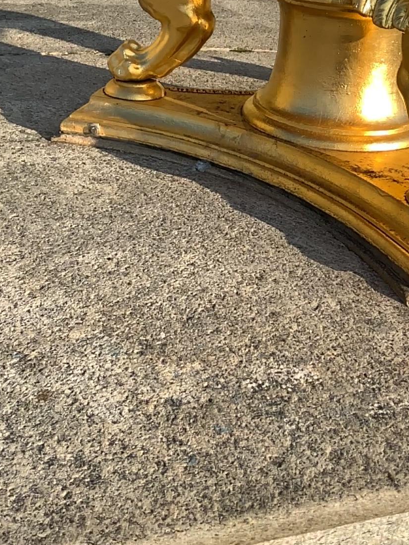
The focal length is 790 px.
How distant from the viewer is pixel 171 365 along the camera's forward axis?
2.66ft

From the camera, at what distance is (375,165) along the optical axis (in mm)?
1096

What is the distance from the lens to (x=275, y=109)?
1.23m

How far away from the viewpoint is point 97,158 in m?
1.28

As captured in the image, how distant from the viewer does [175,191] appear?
1178mm

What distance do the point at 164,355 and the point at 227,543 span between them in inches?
8.9

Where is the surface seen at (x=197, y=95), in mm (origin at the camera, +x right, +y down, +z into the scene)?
(-12, -311, 1368)

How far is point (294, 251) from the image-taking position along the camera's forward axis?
103cm

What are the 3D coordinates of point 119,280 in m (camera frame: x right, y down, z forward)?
(-0.10, 0.01, 0.95)

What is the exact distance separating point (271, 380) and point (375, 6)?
0.49 m

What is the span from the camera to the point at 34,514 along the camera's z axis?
643 millimetres

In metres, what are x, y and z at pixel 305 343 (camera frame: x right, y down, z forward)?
(0.11, 0.08, 0.86)

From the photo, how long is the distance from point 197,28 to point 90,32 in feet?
2.64

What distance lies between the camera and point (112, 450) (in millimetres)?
704

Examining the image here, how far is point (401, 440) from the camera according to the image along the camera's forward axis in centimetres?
74
